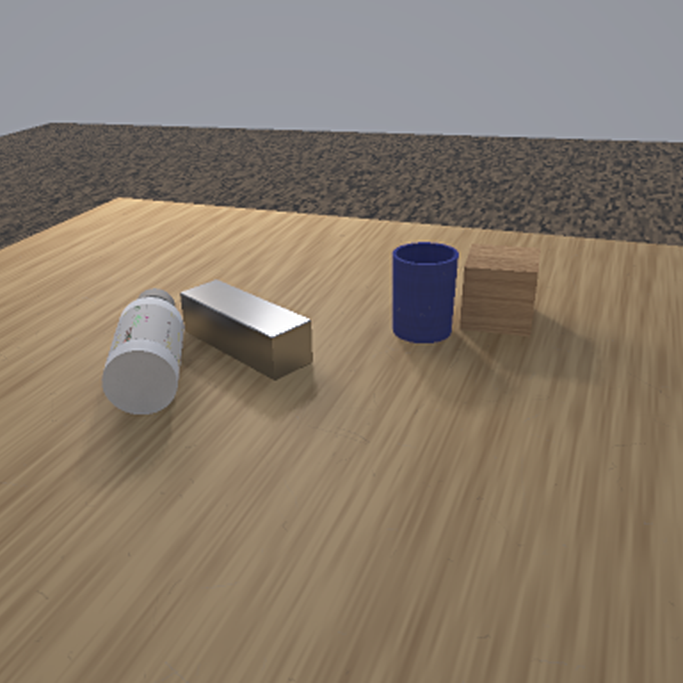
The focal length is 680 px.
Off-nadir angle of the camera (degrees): 62
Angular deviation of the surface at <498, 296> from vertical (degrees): 0
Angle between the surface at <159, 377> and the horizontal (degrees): 90
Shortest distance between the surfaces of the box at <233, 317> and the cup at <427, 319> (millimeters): 71
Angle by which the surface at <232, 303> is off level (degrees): 0
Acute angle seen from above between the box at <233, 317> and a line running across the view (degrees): 45
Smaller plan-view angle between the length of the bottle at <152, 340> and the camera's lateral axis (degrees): 81
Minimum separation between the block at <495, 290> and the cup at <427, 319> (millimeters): 5
